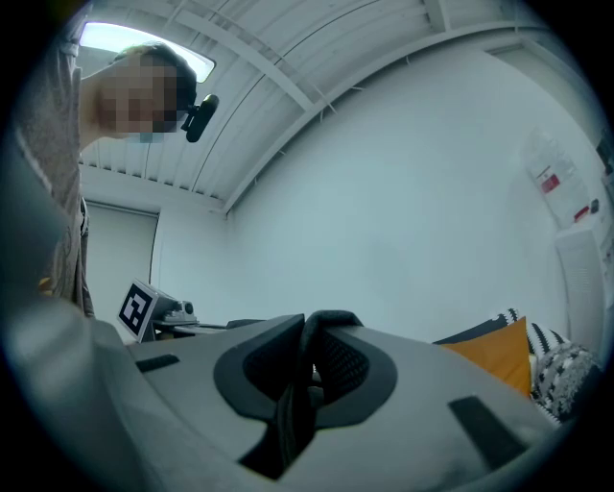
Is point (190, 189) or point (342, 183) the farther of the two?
point (190, 189)

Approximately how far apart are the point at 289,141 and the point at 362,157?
1109 mm

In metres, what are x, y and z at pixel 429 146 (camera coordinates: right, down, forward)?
(0.805, -0.657, 0.682)

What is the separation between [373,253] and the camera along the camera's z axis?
88.4 centimetres

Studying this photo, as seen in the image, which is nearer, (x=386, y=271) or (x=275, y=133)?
(x=386, y=271)

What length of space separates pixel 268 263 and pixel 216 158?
149.1 cm

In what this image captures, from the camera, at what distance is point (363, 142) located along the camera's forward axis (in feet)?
3.264

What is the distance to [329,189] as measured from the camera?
1.151 meters

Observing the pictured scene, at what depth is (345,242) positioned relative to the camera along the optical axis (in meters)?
1.013

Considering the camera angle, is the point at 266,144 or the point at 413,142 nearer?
the point at 413,142

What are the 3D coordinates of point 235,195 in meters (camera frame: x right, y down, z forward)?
(-1.079, -0.738, 1.957)

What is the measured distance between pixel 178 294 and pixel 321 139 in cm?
239.4

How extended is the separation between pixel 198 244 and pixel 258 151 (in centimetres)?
149.3

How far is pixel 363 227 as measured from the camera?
0.947 meters

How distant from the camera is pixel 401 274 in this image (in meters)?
0.762

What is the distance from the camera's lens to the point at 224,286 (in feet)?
5.923

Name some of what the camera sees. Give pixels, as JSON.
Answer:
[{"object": "dark strap", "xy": [321, 322]}]

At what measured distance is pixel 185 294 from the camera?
1.426 meters
